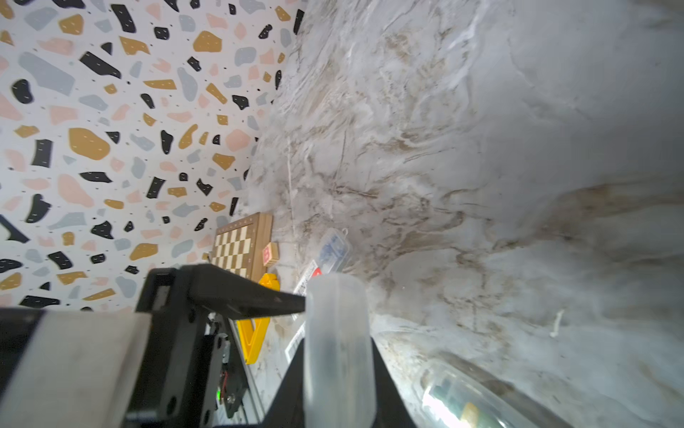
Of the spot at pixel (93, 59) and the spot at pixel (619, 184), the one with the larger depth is the spot at pixel (93, 59).
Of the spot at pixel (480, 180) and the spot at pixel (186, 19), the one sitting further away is the spot at pixel (186, 19).
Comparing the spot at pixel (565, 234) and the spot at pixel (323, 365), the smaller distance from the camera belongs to the spot at pixel (323, 365).
